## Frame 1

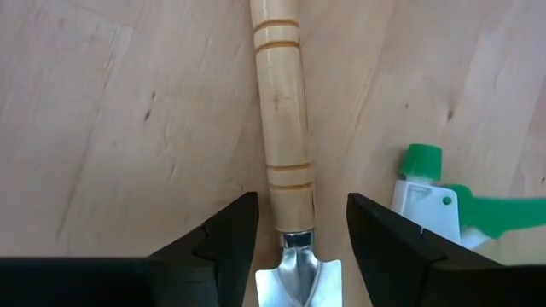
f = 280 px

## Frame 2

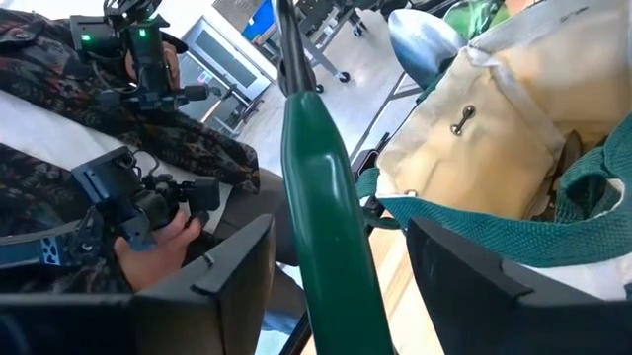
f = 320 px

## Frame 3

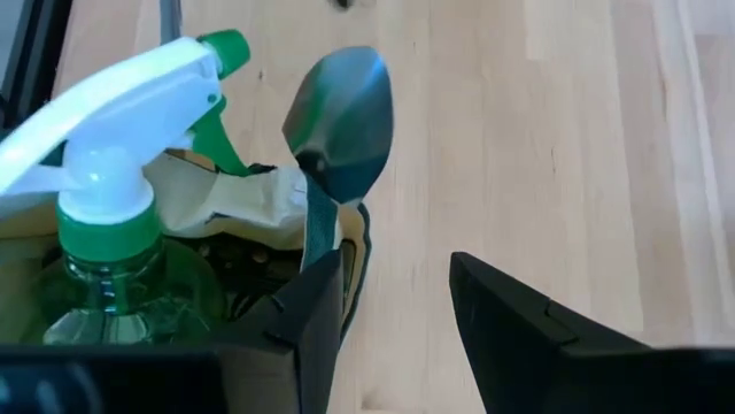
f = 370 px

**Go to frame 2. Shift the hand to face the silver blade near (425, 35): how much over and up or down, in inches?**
Right: 2.8 inches, then up: 2.7 inches.

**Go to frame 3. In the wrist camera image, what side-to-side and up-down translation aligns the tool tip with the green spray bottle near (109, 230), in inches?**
Left: 3.7 inches, then up: 0.2 inches.

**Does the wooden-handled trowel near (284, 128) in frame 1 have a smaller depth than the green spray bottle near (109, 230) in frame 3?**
Yes.

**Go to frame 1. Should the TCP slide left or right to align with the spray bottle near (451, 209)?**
Right.

